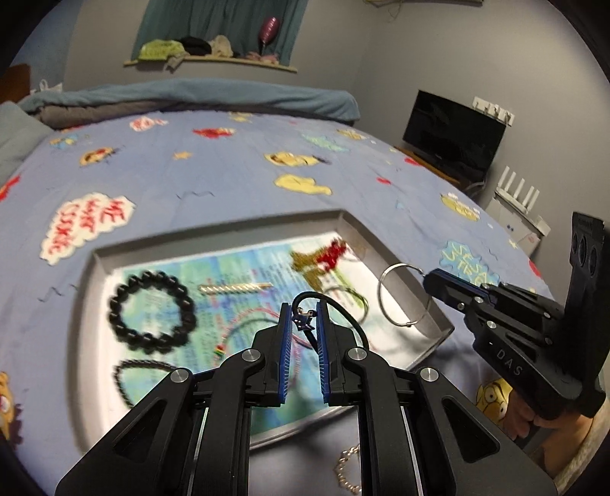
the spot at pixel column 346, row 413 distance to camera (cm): 14
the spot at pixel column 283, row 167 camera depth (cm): 45
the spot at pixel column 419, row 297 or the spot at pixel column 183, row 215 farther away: spot at pixel column 183, row 215
